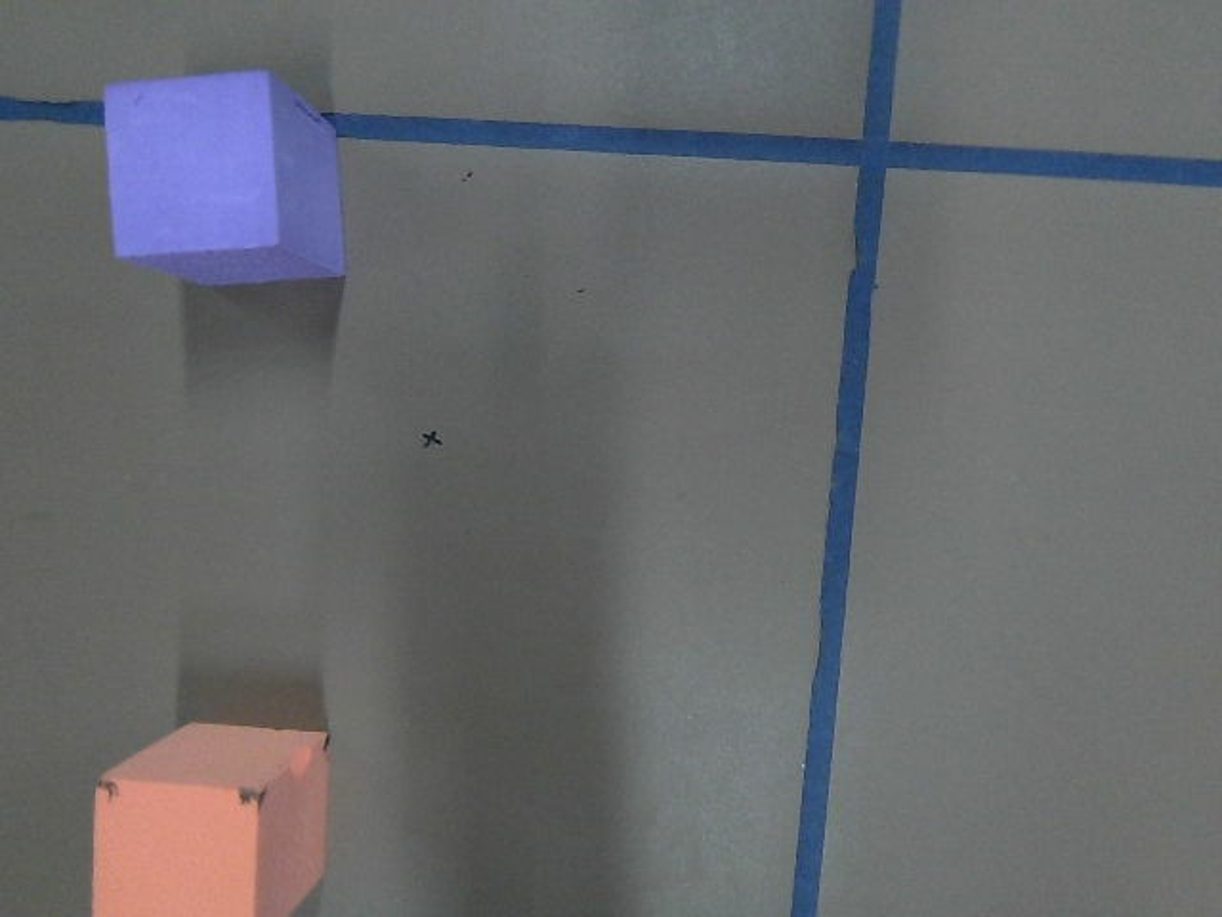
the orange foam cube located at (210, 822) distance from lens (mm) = 303
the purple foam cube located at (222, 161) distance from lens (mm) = 300
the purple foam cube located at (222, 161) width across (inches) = 3
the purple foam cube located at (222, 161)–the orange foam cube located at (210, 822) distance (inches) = 9
